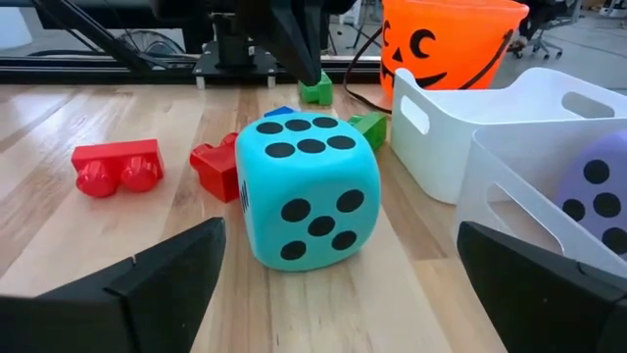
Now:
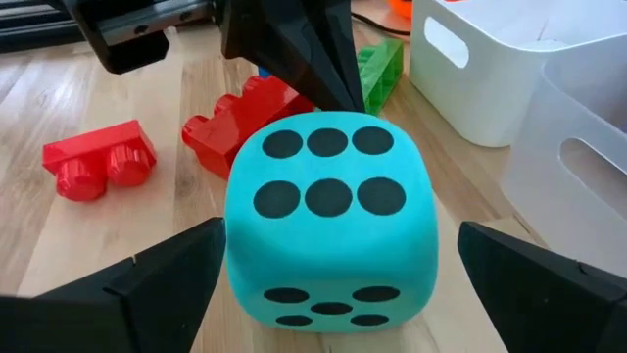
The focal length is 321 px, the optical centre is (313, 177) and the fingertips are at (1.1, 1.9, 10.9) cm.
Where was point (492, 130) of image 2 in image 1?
[446, 187]
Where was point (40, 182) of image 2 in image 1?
[62, 179]
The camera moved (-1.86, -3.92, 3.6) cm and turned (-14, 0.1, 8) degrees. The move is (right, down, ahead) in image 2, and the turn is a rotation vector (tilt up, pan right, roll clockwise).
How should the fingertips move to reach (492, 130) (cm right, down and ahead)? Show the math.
In image 1: (446, 187)
Lens distortion: small
Without the rotation = (446, 187) rotated by (14, -0.1, -8) degrees = (444, 88)
Parallax in x = 444 - 492 = -48 px
Pixels from centre = 444 - 313 = 131 px
Depth = (focal length * move right - pixels from centre * move ahead) / parallax = (321 * (-1.86) - 131 * 3.6) / (-48) = (-597.06 - 471.6) / (-48) = -1068.66 / (-48) = 22.3 cm
Right of the camera = (x - centre x) * depth / focal length = (492 - 313) * 22.3 / 321 = 12.4 cm
Down from the camera = (y - centre y) * depth / focal length = (130 - 177) * 22.3 / 321 = -3.3 cm
Offset = (right, down, depth) - fingertips = (12.4, -3.3, 22.3) - (1.1, 1.9, 10.9) = (11.3, -5.2, 11.4) cm
Would closing now pinch that exact spot? no
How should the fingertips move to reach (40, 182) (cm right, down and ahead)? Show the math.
In image 1: (62, 179)
Lens distortion: small
Without the rotation = (62, 179) rotated by (14, -0.1, -8) degrees = (55, 136)
Parallax in y = 136 - 182 = -46 px
Pixels from centre = 136 - 177 = -41 px
Depth = (focal length * move down - pixels from centre * move ahead) / parallax = (321 * (-3.92) - (-41) * 3.6) / (-46) = (-1258.32 - (-147.6)) / (-46) = -1110.72 / (-46) = 24.1 cm
Right of the camera ≈ -20.8 cm
Down from the camera ≈ 0.4 cm
Offset = (right, down, depth) - fingertips = (-20.8, 0.4, 24.1) - (1.1, 1.9, 10.9) = (-21.9, -1.5, 13.2) cm
Would closing now pinch that exact spot? no
